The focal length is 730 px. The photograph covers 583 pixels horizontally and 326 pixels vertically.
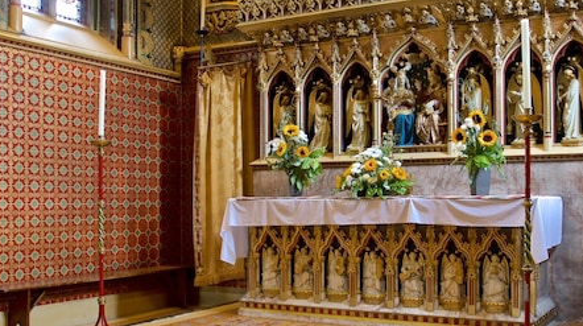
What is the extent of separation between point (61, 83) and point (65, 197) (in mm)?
1389

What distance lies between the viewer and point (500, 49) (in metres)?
8.16

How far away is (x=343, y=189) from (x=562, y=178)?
7.82 ft

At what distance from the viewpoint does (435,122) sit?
870 cm

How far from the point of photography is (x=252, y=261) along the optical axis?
8.35 m

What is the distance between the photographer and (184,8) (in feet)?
36.6

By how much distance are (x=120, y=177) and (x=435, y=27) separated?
4.60 m

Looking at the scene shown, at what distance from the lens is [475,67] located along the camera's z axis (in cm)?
854

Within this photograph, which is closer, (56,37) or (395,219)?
(395,219)

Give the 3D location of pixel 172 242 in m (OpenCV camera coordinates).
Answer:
(-1.70, 1.13, 10.84)

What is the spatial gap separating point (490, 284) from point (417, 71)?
3.10m

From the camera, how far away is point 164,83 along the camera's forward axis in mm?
10741

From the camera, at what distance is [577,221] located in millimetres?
7609

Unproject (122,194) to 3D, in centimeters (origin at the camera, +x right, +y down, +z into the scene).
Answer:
(-224, 41, 1003)

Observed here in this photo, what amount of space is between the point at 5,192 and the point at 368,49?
4557mm

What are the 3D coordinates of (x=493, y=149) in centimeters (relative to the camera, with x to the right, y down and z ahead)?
(208, -14, 735)

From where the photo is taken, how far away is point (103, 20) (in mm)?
10323

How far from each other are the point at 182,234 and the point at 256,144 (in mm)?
1827

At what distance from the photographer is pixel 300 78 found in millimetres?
9603
